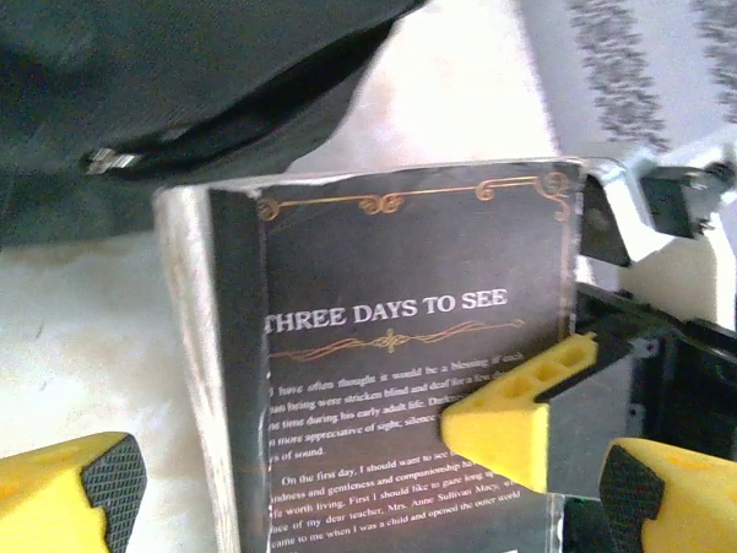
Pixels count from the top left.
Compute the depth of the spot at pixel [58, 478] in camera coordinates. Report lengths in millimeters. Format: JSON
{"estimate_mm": 71}
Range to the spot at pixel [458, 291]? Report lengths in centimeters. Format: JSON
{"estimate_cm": 17.0}
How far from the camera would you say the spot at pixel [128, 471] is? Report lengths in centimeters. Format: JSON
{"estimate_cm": 9.0}
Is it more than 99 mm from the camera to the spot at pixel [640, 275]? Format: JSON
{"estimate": true}
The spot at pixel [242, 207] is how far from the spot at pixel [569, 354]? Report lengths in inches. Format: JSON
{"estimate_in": 5.0}
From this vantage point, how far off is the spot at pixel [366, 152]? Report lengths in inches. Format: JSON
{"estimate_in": 14.4}
